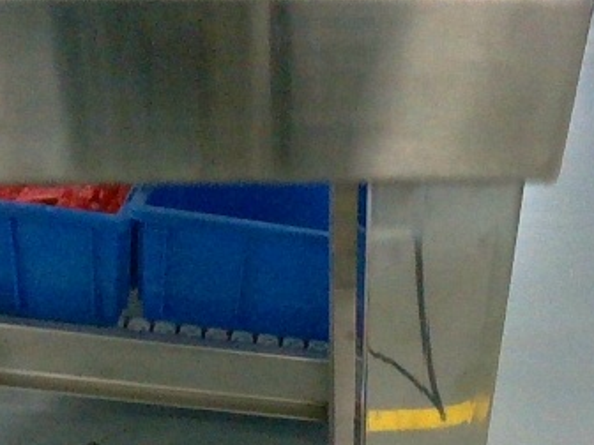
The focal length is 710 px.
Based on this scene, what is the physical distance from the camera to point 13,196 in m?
0.946

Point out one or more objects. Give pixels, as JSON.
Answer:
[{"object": "steel desk", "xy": [167, 76]}]

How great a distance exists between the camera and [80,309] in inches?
37.62

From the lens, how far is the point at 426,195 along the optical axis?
0.193 m

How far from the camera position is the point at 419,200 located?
0.193 m

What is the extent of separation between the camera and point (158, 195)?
0.955m

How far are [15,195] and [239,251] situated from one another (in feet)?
1.013

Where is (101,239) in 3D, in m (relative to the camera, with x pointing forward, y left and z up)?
(0.904, 0.246, -0.023)

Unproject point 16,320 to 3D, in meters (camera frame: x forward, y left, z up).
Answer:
(0.941, 0.372, -0.132)

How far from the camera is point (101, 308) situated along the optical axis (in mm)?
955

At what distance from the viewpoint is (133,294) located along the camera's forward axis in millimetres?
986

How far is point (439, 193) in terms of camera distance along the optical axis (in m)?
0.192
